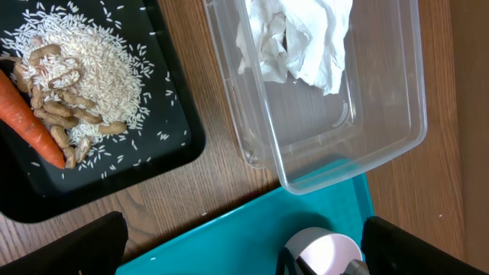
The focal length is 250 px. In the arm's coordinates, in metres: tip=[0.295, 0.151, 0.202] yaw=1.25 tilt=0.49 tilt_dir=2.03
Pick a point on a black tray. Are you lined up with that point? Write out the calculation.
Black tray: pixel (40, 195)
Going straight down, the gripper lands at: (181, 146)
Offset right in the image ≈ -0.141 m
Offset up in the image ≈ -0.044 m
Image right, in the arm's axes = (cos(yaw), sin(yaw)) = (cos(1.25), sin(1.25)) = (0.315, 0.949)
Image up, in the arm's axes = (-sin(yaw), cos(yaw)) = (-0.949, 0.315)
Move = offset right * image right + offset up * image up = -0.141 * (0.315, 0.949) + (-0.044) * (-0.949, 0.315) = (-0.003, -0.148) m
Goal = tip + move = (0.295, 0.151) + (-0.003, -0.148) = (0.292, 0.003) m
Length of the move = sqrt((-0.003)^2 + (-0.148)^2) = 0.148 m
Lined up (within 0.02 m)? 0.148 >= 0.02, so no
